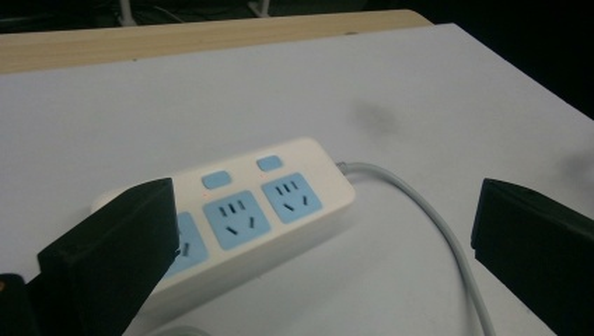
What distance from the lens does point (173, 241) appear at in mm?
83

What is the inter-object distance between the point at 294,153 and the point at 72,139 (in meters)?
0.173

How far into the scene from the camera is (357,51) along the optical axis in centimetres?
43.5

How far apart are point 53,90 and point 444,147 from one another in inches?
15.33

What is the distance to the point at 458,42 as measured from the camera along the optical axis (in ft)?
1.782

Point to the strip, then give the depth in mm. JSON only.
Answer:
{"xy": [280, 203], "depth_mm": 210}

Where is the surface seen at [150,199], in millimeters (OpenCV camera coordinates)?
(-35, 8, 73)

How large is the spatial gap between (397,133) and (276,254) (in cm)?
20.4

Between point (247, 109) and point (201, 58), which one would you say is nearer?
point (247, 109)

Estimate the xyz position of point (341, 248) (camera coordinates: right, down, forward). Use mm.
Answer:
(34, 62, 234)

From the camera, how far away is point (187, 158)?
249 mm

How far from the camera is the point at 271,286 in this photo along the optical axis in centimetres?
20.3

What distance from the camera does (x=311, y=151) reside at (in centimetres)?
24.9

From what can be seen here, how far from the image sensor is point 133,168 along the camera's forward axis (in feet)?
0.759

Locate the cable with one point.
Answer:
(439, 223)

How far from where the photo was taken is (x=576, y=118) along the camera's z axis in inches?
18.64

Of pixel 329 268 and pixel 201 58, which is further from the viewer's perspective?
pixel 201 58

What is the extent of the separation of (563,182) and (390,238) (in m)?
0.270

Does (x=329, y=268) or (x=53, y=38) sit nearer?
(x=329, y=268)
